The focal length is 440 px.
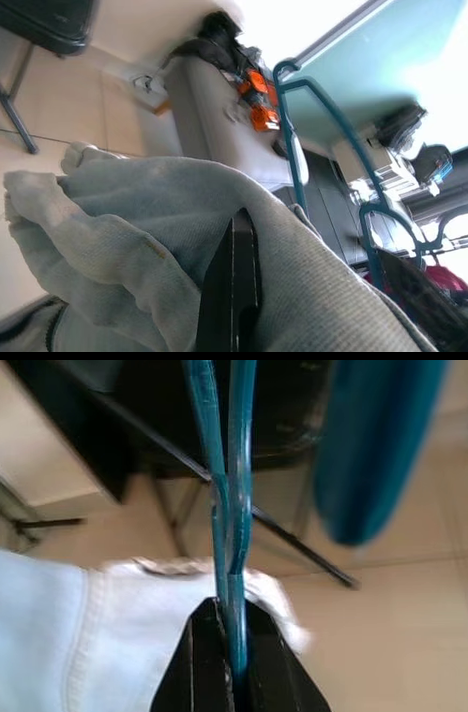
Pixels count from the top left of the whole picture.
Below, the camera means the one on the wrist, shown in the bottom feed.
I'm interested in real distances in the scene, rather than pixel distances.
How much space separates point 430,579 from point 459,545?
9.0 centimetres

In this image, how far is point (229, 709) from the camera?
68 mm

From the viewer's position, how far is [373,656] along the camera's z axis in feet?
2.79

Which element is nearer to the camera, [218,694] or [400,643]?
[218,694]

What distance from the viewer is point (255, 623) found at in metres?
0.08

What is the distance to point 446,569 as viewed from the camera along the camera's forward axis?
34.91 inches

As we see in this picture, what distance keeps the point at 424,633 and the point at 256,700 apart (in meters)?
0.87

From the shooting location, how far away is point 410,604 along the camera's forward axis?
2.881 ft

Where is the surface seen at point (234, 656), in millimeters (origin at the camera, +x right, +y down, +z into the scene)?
(0, 21, 76)

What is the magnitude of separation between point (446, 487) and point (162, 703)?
101.8cm

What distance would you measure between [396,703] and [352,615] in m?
0.18

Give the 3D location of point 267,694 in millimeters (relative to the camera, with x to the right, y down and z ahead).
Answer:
(5, 25, 69)

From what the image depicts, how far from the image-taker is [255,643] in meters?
0.08

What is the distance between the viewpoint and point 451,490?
37.87 inches

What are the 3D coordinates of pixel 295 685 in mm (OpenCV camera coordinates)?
(10, 25, 73)

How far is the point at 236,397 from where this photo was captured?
0.08m

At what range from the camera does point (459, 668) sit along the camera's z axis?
0.81 metres
